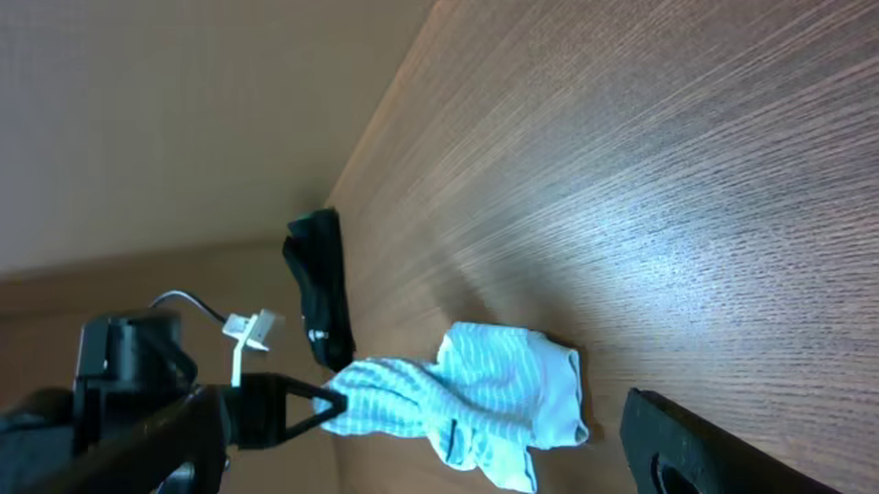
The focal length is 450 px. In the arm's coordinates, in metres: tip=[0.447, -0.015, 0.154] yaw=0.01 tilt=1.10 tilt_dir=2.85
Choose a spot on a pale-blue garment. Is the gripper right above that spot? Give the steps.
Pale-blue garment: at (489, 402)
Going straight down, the gripper lands at: (810, 306)
Error right in the image ≈ -0.164 m
Error up in the image ≈ -0.110 m
Image right, in the arm's axes = (cos(yaw), sin(yaw)) = (cos(0.01), sin(0.01)) = (1.000, 0.010)
Image up, in the arm's axes = (-sin(yaw), cos(yaw)) = (-0.010, 1.000)
Move = error right × image right + error up × image up = -0.164 × (1.000, 0.010) + (-0.110) × (-0.010, 1.000) = (-0.163, -0.112) m
Goal = tip + move = (0.447, -0.015) + (-0.163, -0.112) = (0.284, -0.127) m
Distance to move = √((-0.163)² + (-0.112)²) = 0.198 m
Lined up (within 0.02 m)? 0.198 ≥ 0.02, so no
